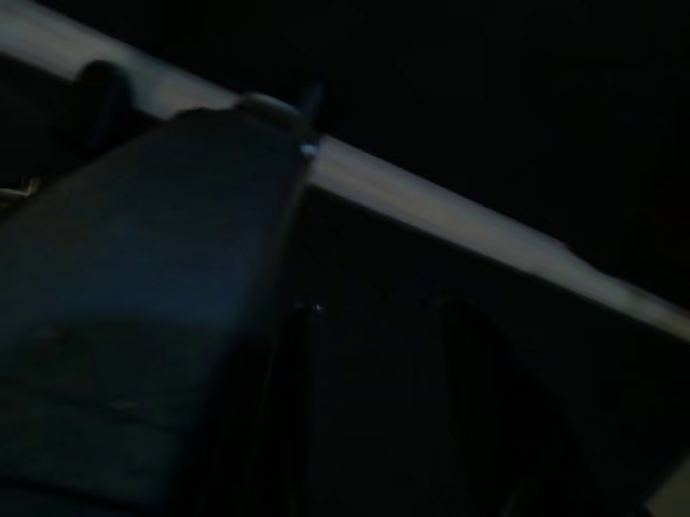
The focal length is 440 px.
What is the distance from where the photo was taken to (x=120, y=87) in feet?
1.67

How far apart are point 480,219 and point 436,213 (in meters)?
0.06

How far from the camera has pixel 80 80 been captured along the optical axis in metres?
0.50

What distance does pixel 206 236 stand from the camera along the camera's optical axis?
101mm

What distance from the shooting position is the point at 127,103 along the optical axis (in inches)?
20.15

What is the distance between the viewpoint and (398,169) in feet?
1.82

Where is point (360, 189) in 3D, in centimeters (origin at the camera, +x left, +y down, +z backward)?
(-2.0, -8.2, -55.5)

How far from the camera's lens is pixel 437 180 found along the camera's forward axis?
0.57 m

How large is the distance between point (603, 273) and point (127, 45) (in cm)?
69.1

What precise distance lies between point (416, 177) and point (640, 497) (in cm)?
67.8

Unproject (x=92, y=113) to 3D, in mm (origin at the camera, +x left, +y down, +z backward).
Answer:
(288, -159, -496)

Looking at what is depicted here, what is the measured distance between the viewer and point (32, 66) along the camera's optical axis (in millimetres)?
510

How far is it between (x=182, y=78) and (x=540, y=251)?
1.688 feet

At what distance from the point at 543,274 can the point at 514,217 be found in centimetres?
9.4

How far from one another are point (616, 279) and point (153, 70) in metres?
0.67

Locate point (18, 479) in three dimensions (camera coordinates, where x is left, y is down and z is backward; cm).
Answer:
(4.5, 3.1, -6.0)

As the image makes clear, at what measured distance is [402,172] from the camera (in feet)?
1.83

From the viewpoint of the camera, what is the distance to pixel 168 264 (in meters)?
0.09
